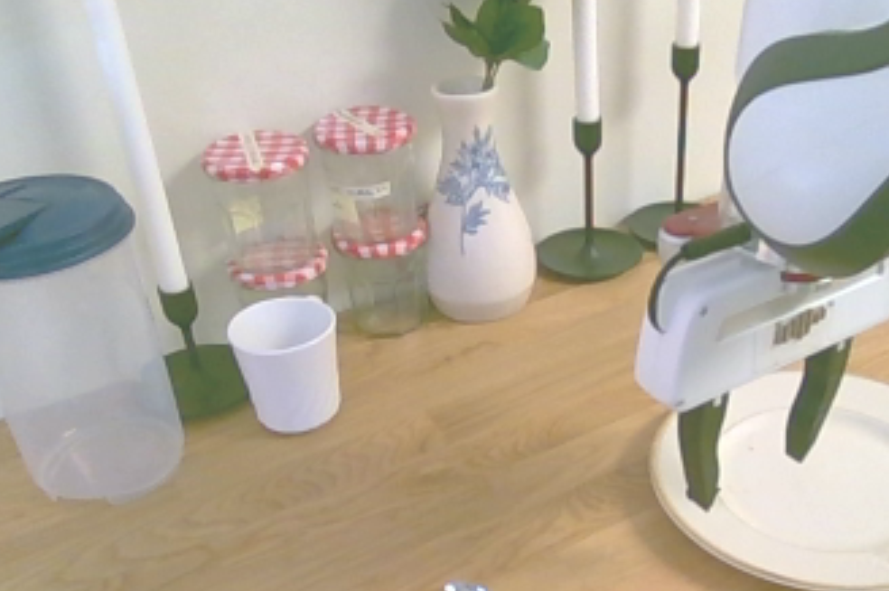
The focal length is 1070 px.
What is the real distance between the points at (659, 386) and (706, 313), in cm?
4.8
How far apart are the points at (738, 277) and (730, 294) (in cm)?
1.0
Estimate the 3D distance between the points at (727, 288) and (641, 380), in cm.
7.1
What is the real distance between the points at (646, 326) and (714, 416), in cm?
7.8
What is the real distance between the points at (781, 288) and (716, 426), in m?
0.092
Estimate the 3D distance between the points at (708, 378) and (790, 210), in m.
0.171
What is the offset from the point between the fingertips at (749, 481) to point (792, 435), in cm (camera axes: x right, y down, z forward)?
3.1, -3.0, 1.1
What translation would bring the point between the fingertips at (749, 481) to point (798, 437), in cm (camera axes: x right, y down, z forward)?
3.4, -2.9, 0.8
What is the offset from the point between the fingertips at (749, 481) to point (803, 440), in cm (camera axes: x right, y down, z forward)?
3.7, -2.7, 0.5
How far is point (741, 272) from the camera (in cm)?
57.1
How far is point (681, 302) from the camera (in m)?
0.557
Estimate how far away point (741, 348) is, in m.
0.594
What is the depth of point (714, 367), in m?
0.587
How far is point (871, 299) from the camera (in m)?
0.652
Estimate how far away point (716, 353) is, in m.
0.582
